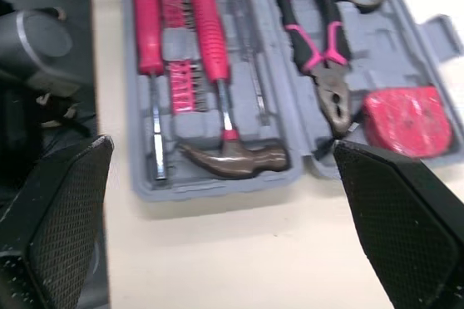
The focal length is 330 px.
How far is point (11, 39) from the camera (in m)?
0.335
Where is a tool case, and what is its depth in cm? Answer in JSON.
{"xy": [397, 52], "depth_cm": 27.3}
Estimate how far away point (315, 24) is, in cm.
28.2
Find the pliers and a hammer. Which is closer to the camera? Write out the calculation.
Pliers: pixel (328, 66), depth ~ 25.6 cm
Hammer: pixel (237, 162), depth ~ 22.2 cm
Comparison: 22.2 < 25.6
Closer: hammer
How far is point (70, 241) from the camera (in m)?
0.068
